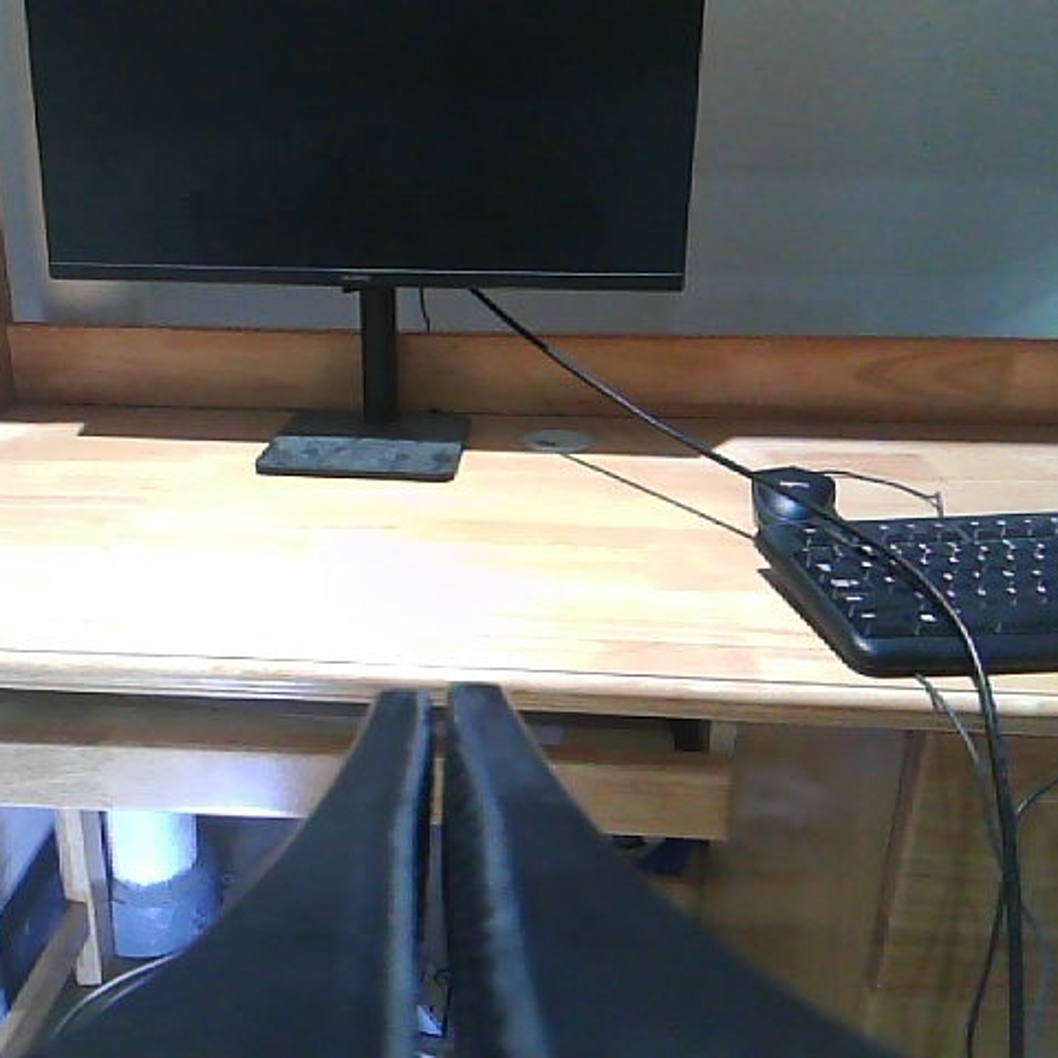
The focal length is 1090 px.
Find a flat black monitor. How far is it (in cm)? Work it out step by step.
Pixel: (362, 135)
Edges: (45, 239), (686, 239)
Apparent size = 686 - 45 = 641 px
Real size ≈ 54.4 cm
Depth = focal length · real size / apparent size = 1090 · 54.4 / 641 = 92.5 cm
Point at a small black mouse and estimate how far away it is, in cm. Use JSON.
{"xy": [792, 490], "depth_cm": 83.7}
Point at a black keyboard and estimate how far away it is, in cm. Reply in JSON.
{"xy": [988, 585], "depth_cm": 68.6}
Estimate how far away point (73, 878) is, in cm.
133.9
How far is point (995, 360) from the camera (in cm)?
107.2
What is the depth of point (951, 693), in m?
0.623
